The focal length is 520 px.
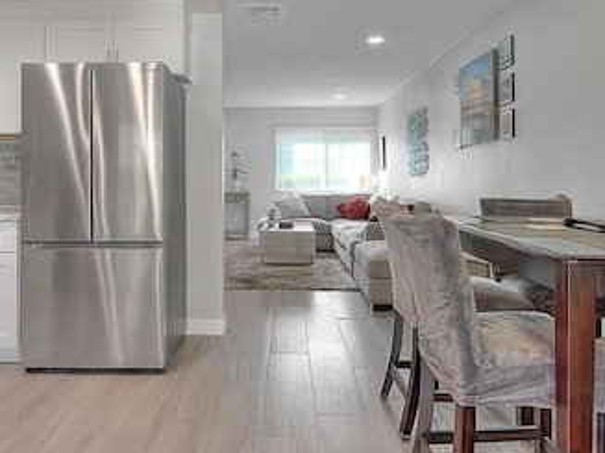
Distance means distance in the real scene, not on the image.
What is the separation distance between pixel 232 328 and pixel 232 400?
1.25 metres

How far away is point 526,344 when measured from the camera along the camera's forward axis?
166 cm

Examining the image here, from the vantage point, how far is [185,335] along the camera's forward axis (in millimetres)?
3752

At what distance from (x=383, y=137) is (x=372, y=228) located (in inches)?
163

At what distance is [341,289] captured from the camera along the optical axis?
5.34m

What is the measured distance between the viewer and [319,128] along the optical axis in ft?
31.9

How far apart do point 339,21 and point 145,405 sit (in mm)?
3303

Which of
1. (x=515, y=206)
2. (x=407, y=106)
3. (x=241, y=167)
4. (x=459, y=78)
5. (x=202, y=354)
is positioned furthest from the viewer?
(x=241, y=167)

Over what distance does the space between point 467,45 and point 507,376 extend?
4.01m

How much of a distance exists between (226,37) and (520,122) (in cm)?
262

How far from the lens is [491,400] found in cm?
165

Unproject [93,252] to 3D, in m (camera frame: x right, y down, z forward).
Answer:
(-1.22, 0.15, 2.96)

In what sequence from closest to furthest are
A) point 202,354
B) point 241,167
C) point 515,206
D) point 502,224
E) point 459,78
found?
point 502,224, point 515,206, point 202,354, point 459,78, point 241,167

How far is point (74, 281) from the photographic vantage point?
9.73 feet

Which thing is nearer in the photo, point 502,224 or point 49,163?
point 502,224

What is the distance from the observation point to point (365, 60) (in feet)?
19.0

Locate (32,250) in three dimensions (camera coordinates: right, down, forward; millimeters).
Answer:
(-1576, 138, 2937)

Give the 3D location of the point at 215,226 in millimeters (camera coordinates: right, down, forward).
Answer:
(-632, -8, 3719)

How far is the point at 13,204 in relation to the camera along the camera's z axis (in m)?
3.58

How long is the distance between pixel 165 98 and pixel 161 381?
5.27ft

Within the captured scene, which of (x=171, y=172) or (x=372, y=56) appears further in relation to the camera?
(x=372, y=56)

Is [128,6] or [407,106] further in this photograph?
[407,106]

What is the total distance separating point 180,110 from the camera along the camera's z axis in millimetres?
3417
